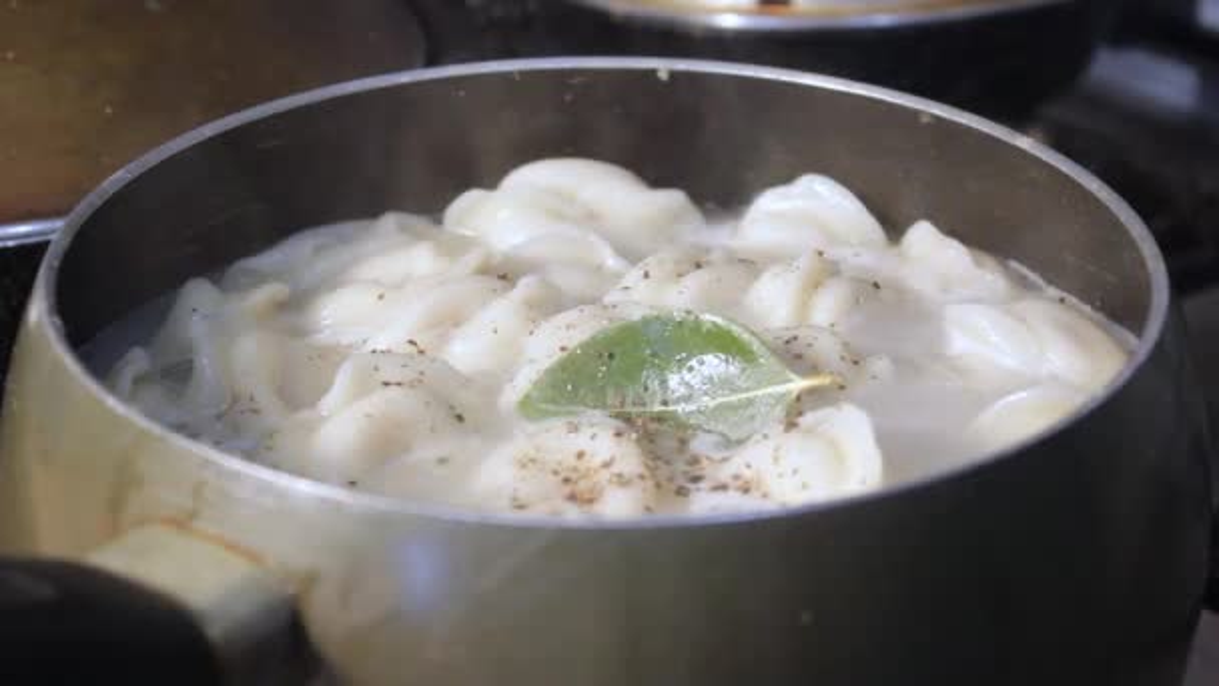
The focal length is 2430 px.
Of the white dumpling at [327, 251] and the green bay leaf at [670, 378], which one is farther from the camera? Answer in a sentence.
The farther one is the white dumpling.

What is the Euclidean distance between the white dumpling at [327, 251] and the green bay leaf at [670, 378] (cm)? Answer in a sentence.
I get 11.2 cm.

